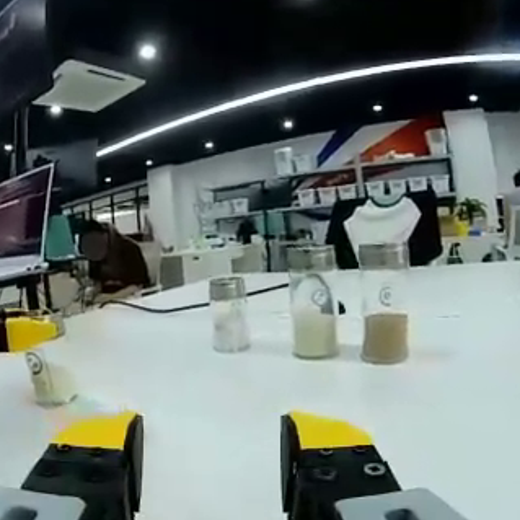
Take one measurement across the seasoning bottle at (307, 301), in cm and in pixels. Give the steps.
Actual span ≈ 5.0 cm
Endpoints: (291, 303), (337, 300)
Apparent span = √((337 − 291)² + (303 − 300)²) = 46 px
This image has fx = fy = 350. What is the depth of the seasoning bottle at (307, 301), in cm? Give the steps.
Distance = focal length × actual span / apparent span = 350 × 5.0 / 46 = 38.0 cm
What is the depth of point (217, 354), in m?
0.416
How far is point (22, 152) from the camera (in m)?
0.844
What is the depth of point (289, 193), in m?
3.925
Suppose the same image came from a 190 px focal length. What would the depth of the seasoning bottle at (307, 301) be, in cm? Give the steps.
Distance = focal length × actual span / apparent span = 190 × 5.0 / 46 = 20.7 cm
